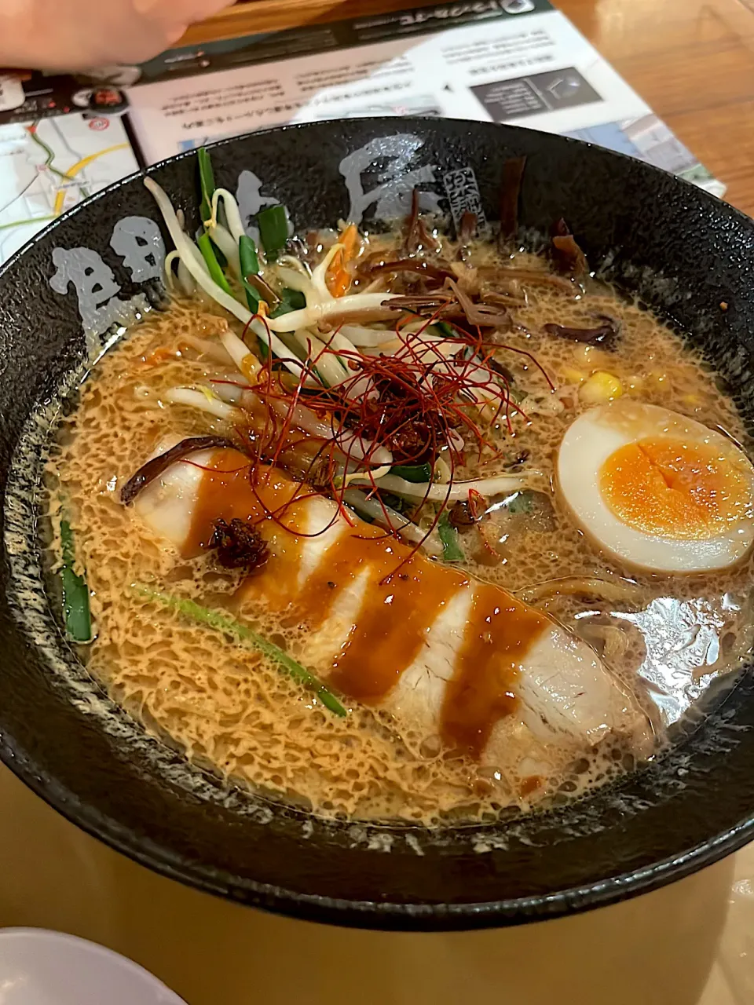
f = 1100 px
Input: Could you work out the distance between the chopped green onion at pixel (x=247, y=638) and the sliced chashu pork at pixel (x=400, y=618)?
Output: Estimated: 41 millimeters.
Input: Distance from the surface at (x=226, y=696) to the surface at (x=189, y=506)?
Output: I get 55 millimeters.
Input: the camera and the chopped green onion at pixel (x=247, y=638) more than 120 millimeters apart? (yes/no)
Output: yes
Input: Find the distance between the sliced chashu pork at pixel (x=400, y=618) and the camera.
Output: The depth is 275 millimeters.
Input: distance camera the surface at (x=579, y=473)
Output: The depth is 313 millimeters.
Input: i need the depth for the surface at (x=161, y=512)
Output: 301 millimeters or so.
